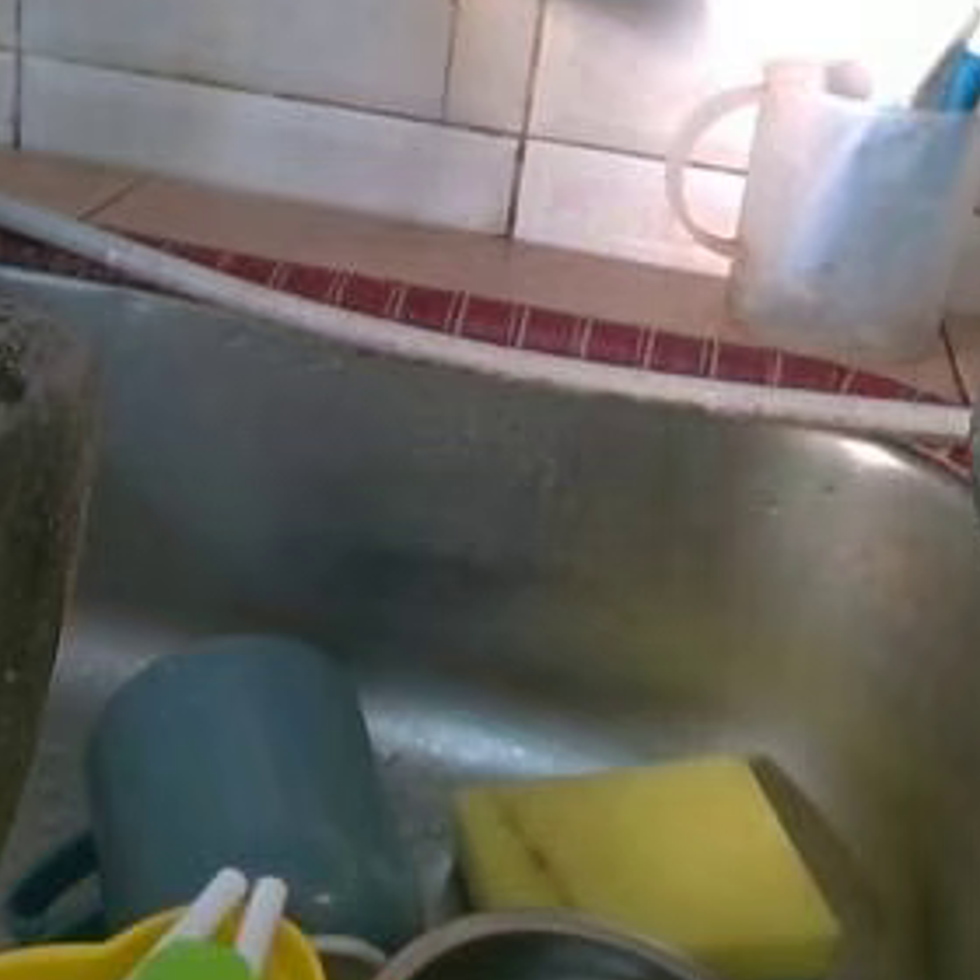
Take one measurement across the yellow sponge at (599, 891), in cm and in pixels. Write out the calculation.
True span ≈ 9.2 cm
Opposite edges: (483, 906), (802, 866)
Apparent span = √((802 - 483)² + (906 - 866)²) = 321 px
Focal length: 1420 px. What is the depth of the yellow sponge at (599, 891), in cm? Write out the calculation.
Distance = focal length · true span / apparent span = 1420 · 9.2 / 321 = 40.7 cm
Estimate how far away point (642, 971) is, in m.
0.340
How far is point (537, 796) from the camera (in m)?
0.418
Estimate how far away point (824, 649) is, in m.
0.410
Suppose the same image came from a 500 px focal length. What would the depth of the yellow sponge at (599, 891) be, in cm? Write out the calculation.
Distance = focal length · true span / apparent span = 500 · 9.2 / 321 = 14.3 cm
